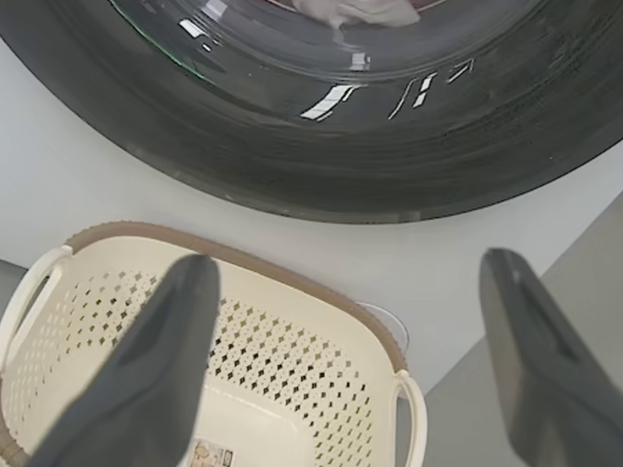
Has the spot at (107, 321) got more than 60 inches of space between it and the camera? no
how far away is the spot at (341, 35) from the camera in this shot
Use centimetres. 50.1 centimetres
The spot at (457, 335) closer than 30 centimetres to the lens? no
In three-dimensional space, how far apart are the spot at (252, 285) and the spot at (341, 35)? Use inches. 9.0 inches
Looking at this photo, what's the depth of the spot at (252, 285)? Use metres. 0.596 metres
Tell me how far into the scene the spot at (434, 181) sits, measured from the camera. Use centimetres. 45.1 centimetres
